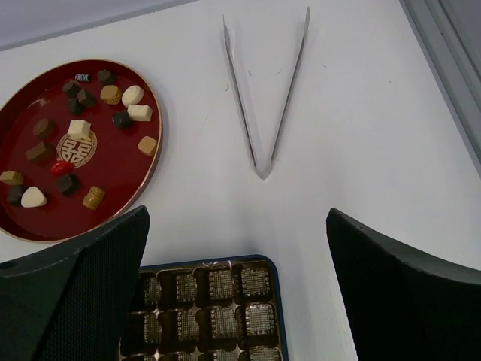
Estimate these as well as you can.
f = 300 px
### In the approach direction, what's the distance between the fingertips and the red plate near column 120, row 168, in mm? Use a full sentence.
In the pointing direction, the distance still to close between the jaws and the red plate near column 120, row 168 is 209 millimeters.

### quick check: the red plate near column 120, row 168 left or right of the tool tip
Use a full sentence.
Compared with the jaws, the red plate near column 120, row 168 is off to the left.

